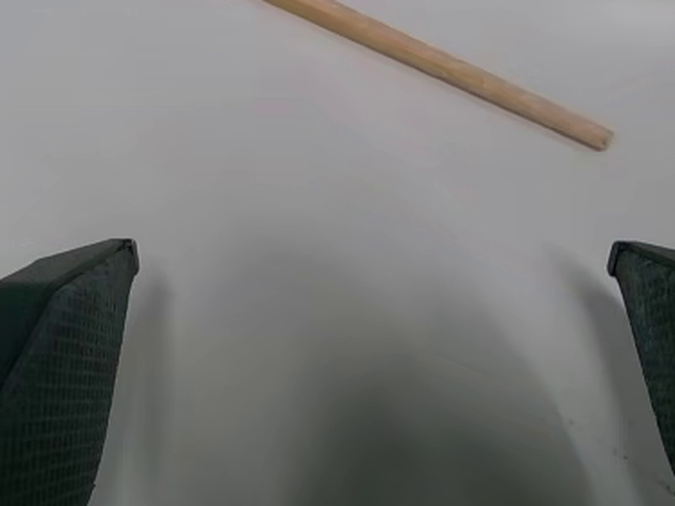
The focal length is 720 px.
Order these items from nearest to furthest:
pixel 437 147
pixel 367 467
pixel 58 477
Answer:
pixel 58 477
pixel 367 467
pixel 437 147

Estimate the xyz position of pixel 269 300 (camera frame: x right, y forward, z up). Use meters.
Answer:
(-0.011, 0.120, -0.008)

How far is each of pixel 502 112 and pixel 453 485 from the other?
0.087m

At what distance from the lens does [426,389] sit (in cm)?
11.0

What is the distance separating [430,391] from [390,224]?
0.035m

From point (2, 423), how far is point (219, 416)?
47mm

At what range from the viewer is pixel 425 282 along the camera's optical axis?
0.407 feet

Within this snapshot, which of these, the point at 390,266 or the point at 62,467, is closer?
the point at 62,467

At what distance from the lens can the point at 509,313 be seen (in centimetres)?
12.0

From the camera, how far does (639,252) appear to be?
96 millimetres

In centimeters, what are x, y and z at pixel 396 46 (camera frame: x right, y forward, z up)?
(1.4, 16.8, 4.9)

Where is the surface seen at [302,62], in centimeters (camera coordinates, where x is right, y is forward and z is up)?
(-0.8, 16.7, 4.5)

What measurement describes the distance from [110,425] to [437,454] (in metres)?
0.047

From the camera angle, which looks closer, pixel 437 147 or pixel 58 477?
pixel 58 477

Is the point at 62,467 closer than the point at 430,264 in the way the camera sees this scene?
Yes

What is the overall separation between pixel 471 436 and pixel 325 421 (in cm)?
2.1

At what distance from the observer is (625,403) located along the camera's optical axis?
0.110 metres

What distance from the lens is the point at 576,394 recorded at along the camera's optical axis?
111 mm

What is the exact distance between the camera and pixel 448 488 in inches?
4.00

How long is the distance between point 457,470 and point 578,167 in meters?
0.072

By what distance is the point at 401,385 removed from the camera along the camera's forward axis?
11.1 cm

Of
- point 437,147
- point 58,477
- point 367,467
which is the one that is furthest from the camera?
point 437,147

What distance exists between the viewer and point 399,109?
156 millimetres
